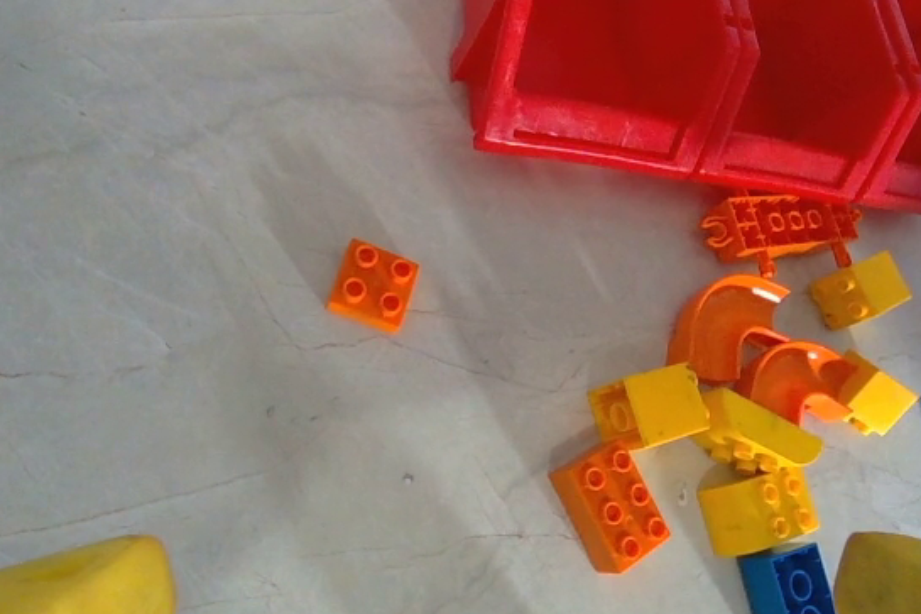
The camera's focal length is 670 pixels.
Would it be wrong to deny that the orange square brick located at column 377, row 279 is to the right of the blue brick located at column 786, row 587, from the camera's perspective?

No.

If I put my fingers on the right side of the orange square brick located at column 377, row 279, from the camera's view, are they between the orange square brick located at column 377, row 279 and the blue brick located at column 786, row 587?

Yes.

If this photo were rotated 180 degrees, which would then sit nearer the top edge, the blue brick located at column 786, row 587 or the orange square brick located at column 377, row 279?

The blue brick.

